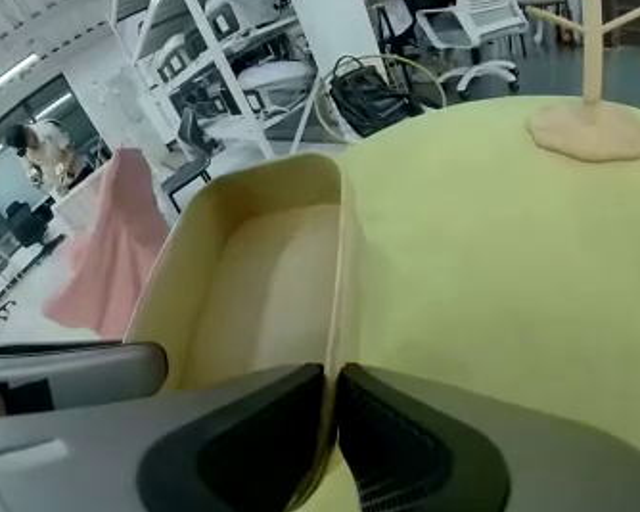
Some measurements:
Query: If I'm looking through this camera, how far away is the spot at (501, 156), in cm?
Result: 29
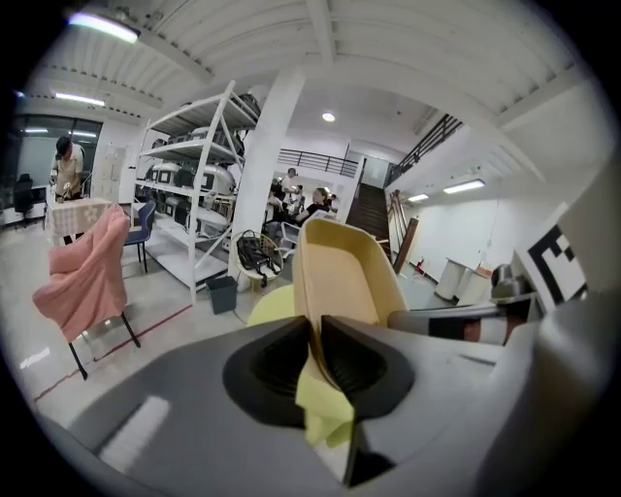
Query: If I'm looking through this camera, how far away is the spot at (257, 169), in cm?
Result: 128
